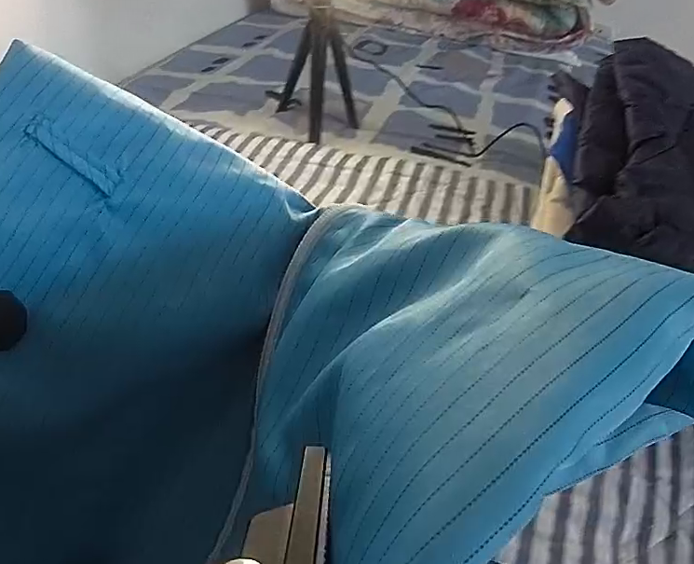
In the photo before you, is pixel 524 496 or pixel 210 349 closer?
pixel 524 496

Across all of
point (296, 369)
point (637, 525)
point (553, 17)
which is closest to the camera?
point (296, 369)

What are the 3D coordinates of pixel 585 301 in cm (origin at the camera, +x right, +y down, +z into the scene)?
(4.4, 0.3, 10.0)

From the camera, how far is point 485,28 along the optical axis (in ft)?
3.601

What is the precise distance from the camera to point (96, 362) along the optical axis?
168 millimetres

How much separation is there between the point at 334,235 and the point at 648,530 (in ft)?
1.036

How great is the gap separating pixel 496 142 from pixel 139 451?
0.701m

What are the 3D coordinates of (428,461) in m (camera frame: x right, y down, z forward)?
(0.012, 0.027, 0.085)

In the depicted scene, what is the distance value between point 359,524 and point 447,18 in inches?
47.29

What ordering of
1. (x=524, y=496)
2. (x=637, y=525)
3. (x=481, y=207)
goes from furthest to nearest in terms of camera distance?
(x=481, y=207)
(x=637, y=525)
(x=524, y=496)

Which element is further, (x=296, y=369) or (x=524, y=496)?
(x=296, y=369)

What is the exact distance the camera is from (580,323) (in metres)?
0.096

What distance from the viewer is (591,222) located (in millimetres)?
351

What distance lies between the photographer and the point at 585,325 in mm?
95

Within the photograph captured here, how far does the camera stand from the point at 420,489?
0.267 feet

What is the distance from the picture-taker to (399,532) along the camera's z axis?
0.078 meters

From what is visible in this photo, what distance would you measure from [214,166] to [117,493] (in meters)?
0.114

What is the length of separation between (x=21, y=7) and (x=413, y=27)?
788 mm

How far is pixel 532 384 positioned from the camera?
87 mm

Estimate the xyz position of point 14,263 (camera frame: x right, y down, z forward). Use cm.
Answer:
(-9.9, -0.7, 15.1)

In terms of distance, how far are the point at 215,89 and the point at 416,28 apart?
51.5cm

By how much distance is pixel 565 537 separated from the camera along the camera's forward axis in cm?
32.6

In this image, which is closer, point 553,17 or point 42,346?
point 42,346
